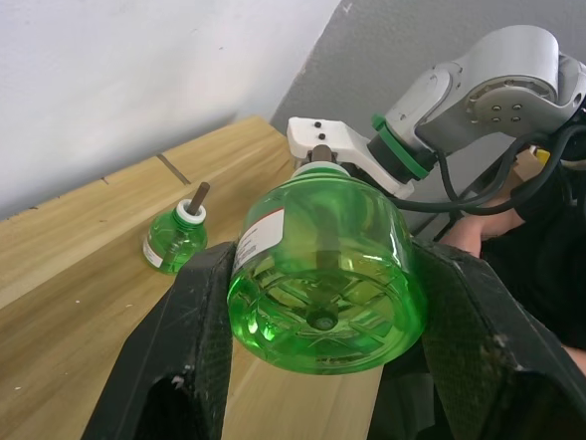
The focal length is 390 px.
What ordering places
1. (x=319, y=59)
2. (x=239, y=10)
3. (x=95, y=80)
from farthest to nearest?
(x=319, y=59), (x=239, y=10), (x=95, y=80)

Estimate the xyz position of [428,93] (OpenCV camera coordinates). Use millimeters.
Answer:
(98, -92, 286)

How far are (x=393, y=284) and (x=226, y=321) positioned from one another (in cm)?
3.5

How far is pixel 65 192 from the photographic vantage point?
0.318 meters

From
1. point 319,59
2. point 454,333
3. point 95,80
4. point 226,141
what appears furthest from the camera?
point 319,59

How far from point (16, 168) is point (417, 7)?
2.091 feet

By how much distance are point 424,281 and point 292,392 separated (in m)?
0.225

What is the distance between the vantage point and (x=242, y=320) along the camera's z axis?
88 mm

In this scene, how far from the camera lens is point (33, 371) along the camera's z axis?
0.210 metres

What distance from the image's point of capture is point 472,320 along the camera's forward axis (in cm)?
6.5

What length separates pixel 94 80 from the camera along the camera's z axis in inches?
10.24

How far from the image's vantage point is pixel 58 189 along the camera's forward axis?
1.011ft

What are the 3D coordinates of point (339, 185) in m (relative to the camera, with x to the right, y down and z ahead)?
(0.011, -0.008, 0.096)

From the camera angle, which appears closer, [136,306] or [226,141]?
[136,306]

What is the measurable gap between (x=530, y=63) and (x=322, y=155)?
14.1 centimetres

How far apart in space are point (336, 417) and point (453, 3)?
63.4cm

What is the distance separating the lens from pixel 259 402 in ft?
0.859

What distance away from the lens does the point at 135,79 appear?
0.300 metres

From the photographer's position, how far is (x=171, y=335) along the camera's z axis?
6.2 centimetres

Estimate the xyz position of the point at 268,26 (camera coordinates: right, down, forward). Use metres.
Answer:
(-0.029, -0.225, 0.454)

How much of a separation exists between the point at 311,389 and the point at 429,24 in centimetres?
61.6

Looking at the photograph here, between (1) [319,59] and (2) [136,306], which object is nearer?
(2) [136,306]
